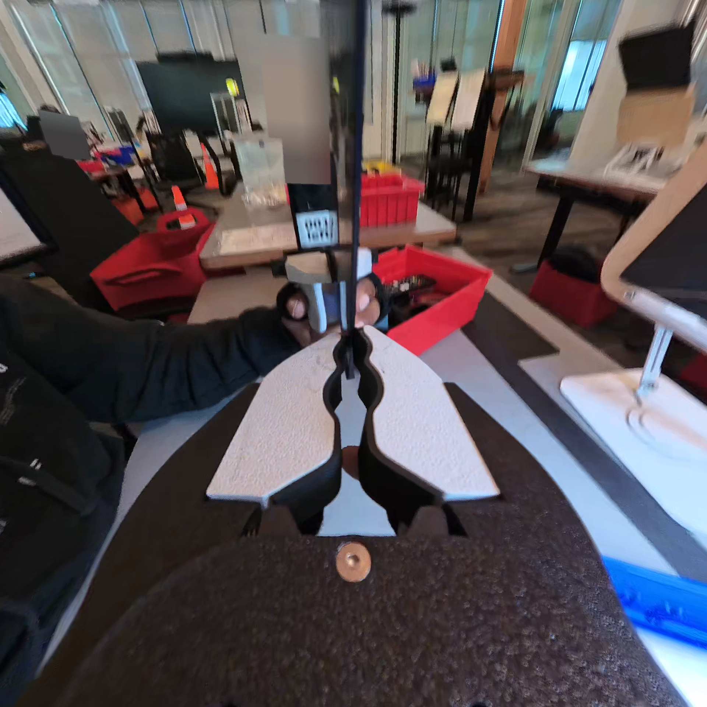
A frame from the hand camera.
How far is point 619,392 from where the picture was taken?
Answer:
0.441 metres.
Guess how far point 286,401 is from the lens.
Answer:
0.088 metres.
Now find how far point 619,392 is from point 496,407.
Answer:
0.187 metres.
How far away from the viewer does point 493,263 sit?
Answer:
2.551 metres.
